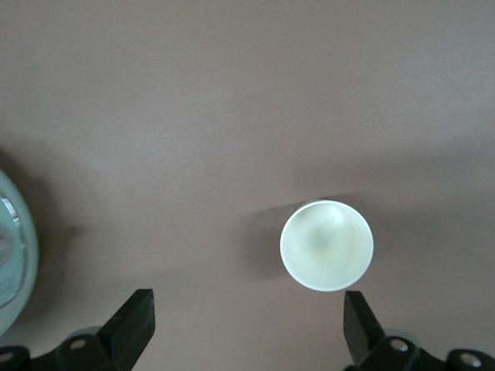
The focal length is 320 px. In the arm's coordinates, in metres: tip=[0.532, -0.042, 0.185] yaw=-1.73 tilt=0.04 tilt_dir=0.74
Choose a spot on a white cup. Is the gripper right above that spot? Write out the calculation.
White cup: at (327, 243)
Spot straight below the gripper: (265, 231)
Offset right in the picture: about 0.067 m
Offset up in the picture: about -0.013 m
Picture right, in the arm's axes = (cos(yaw), sin(yaw)) = (cos(-1.73), sin(-1.73)) = (-0.159, -0.987)
Picture up, in the arm's axes = (-sin(yaw), cos(yaw)) = (0.987, -0.159)
Move = offset right * picture right + offset up * picture up = 0.067 * (-0.159, -0.987) + (-0.013) * (0.987, -0.159) = (-0.023, -0.064) m
New position = tip + move = (0.532, -0.042) + (-0.023, -0.064) = (0.509, -0.106) m
Length of the move = sqrt((-0.023)^2 + (-0.064)^2) = 0.068 m
Lined up (within 0.02 m)? 0.068 >= 0.02, so no
